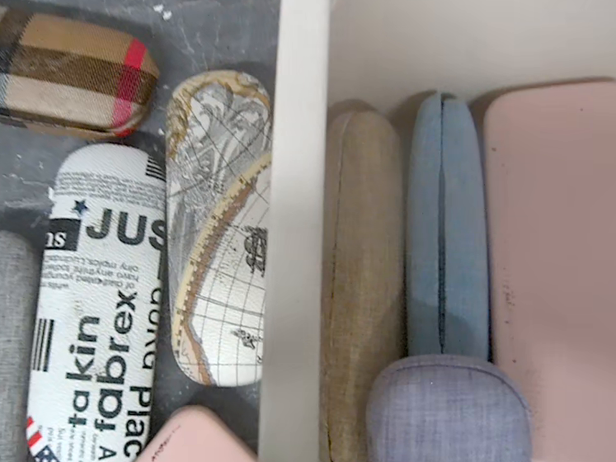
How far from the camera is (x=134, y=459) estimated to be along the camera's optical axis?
0.844 feet

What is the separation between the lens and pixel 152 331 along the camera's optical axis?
10.51 inches

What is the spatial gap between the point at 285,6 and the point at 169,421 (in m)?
0.187

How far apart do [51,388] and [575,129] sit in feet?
0.869

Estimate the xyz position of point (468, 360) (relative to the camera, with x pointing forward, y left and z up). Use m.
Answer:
(0.217, -0.059, -0.045)

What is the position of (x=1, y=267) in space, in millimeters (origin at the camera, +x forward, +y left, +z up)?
(261, 154, -17)

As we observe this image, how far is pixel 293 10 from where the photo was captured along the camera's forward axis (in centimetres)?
15.0

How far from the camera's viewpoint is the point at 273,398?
0.127m

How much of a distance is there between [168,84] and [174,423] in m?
0.183

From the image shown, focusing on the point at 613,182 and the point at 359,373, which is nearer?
the point at 359,373

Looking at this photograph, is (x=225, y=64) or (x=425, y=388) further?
(x=225, y=64)

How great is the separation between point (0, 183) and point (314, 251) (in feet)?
0.821

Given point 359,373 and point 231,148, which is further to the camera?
point 231,148

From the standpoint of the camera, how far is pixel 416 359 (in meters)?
0.219

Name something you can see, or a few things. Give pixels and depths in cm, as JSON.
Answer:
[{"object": "storage box", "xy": [281, 245], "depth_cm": 13.5}]

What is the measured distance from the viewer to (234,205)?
0.901ft

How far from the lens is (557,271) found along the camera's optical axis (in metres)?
0.256

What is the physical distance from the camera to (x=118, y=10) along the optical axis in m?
0.335
